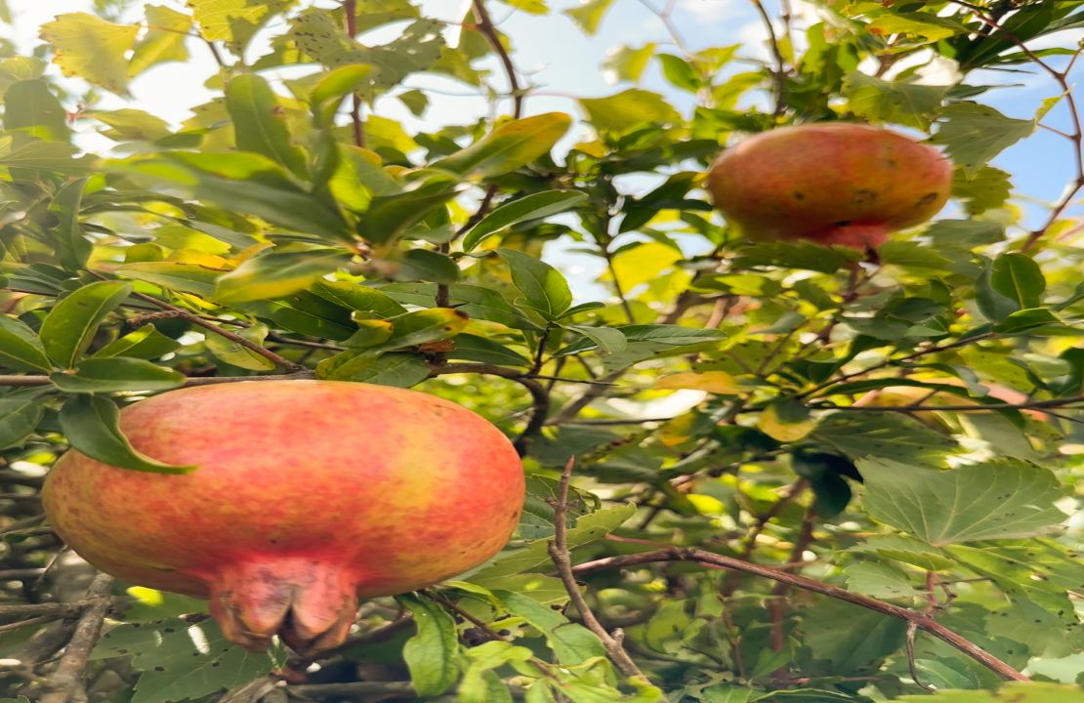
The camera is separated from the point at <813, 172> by 348mm.
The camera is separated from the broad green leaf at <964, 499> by 333mm.
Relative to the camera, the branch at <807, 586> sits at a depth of 302mm.
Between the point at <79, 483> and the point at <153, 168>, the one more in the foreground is the point at <153, 168>.
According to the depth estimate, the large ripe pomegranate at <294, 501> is 231mm from the camera.
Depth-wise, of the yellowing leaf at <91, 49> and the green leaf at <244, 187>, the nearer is the green leaf.
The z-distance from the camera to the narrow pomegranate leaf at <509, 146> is 236mm.
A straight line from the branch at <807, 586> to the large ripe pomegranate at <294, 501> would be 146mm long.
